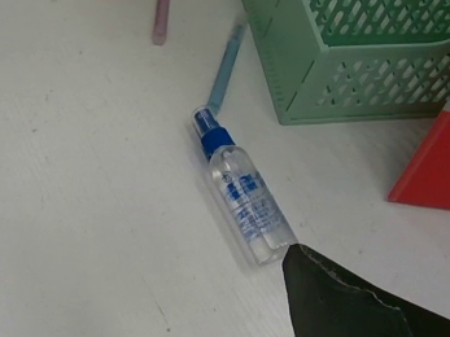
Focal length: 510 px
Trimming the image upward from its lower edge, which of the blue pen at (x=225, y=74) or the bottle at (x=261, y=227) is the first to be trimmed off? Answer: the bottle
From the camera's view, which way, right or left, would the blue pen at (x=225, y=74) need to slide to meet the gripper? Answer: left
